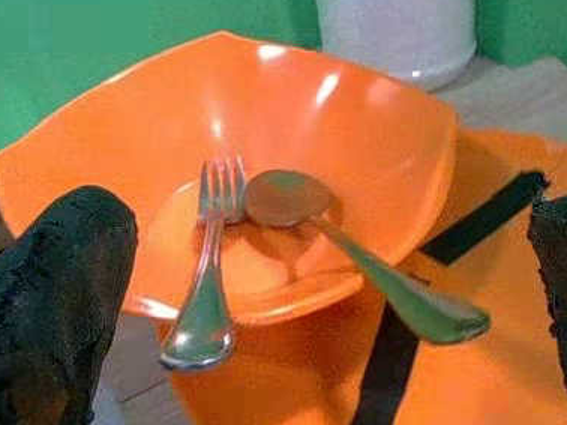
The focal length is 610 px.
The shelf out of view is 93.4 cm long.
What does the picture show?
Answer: A fork and a spoon rest in an orange bowl, with dark gripper fingers at the left and right edges and a green surface behind.
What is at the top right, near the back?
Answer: It is the lower part of a white, rounded object that looks like a container.
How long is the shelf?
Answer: The shelf is 93.4 cm long.
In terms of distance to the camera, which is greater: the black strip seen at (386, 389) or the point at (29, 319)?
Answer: The black strip seen at (386, 389).
